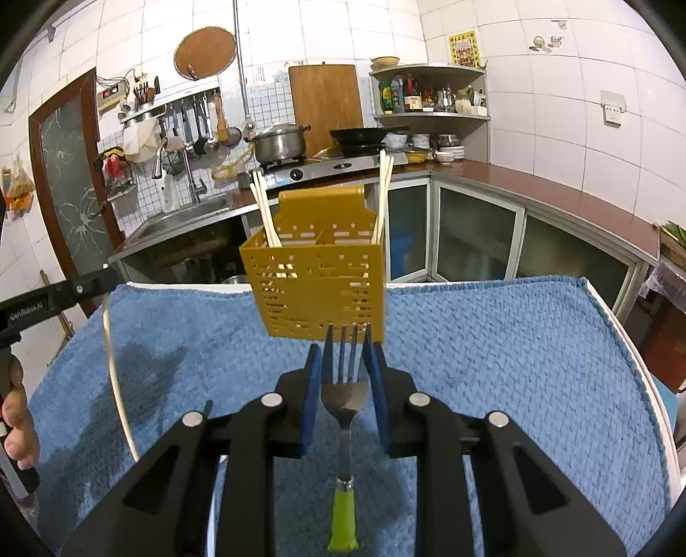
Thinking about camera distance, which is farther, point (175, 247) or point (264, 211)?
point (175, 247)

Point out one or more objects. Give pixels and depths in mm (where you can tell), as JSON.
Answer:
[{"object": "gold perforated utensil holder", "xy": [317, 287], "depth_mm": 276}, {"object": "blue towel", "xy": [514, 364], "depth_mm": 243}, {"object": "single pale chopstick", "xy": [114, 372]}, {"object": "green-handled fork", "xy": [345, 393], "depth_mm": 110}]

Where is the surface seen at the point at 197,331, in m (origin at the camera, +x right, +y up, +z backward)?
(-0.218, -0.075, -0.347)

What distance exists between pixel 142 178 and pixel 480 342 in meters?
1.68

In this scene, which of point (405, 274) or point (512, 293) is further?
point (405, 274)

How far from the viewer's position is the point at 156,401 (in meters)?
0.24

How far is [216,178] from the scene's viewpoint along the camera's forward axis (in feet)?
4.07

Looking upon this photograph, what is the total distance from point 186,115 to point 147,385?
1.39 m

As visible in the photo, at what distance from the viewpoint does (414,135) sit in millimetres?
1515

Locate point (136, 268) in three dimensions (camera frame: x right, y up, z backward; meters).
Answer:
(-0.887, 0.054, -0.873)

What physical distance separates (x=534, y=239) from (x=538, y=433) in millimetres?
872

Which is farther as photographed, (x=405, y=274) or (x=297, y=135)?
(x=405, y=274)

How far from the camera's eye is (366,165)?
3.648 feet

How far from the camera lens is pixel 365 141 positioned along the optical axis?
1.18 meters

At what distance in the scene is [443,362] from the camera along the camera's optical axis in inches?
10.58

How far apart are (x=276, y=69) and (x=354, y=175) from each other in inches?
33.79

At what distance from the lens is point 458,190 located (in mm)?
1053

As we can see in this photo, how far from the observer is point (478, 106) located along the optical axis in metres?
1.17
